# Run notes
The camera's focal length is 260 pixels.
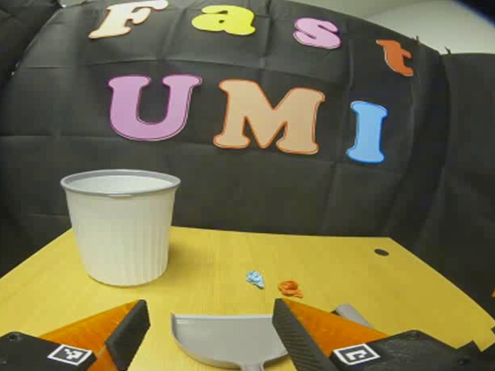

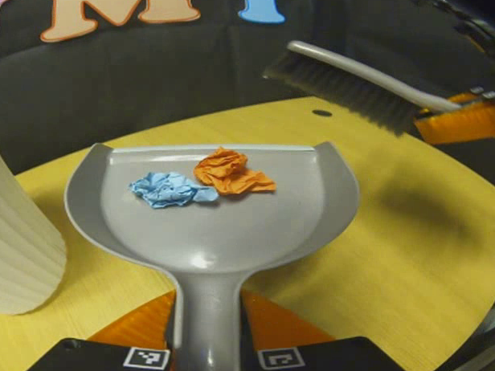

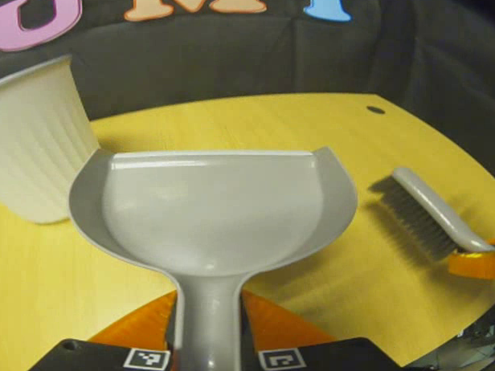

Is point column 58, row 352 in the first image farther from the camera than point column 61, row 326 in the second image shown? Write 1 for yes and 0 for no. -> 0
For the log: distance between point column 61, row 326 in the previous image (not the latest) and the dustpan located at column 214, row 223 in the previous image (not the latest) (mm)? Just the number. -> 175
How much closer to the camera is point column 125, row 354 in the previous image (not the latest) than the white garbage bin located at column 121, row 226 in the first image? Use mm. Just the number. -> 315
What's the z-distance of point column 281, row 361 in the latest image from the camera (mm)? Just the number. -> 60
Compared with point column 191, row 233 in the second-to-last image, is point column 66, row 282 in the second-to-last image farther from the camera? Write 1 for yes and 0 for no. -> 1
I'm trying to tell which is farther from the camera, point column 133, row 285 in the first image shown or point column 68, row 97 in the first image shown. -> point column 68, row 97 in the first image shown
